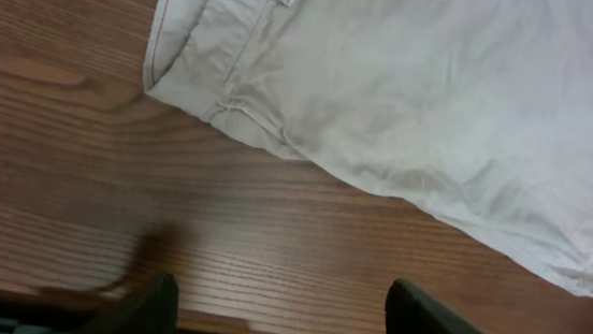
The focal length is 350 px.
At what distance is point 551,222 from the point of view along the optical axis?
37.1 centimetres

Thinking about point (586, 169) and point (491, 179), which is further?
point (586, 169)

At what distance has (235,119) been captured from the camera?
269 mm

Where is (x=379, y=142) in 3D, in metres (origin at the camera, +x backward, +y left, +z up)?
(-0.300, -0.071, 0.021)

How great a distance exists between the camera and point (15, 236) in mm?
278

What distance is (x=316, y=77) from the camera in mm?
281

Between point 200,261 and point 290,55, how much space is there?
0.645ft

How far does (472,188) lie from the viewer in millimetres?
334

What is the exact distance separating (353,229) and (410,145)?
9.5 cm

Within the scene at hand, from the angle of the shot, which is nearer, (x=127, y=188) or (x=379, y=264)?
(x=127, y=188)

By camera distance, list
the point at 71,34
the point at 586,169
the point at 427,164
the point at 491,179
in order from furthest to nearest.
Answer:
1. the point at 586,169
2. the point at 491,179
3. the point at 427,164
4. the point at 71,34

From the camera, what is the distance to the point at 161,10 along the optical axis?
0.854 ft

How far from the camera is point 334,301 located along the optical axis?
352 millimetres

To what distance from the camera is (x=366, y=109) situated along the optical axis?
0.295 metres

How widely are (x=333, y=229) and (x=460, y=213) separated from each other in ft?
0.400

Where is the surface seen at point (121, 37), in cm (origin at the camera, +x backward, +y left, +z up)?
(-25.9, 13.3, 9.9)

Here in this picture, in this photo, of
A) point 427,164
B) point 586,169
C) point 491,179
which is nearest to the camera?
point 427,164

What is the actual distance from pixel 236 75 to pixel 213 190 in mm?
101

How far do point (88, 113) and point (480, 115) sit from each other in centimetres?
33.3

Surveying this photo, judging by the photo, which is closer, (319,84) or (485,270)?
(319,84)

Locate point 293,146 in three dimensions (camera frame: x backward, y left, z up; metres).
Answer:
(-0.280, 0.002, 0.016)

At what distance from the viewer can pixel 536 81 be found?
33.0 cm

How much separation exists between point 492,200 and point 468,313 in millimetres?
137
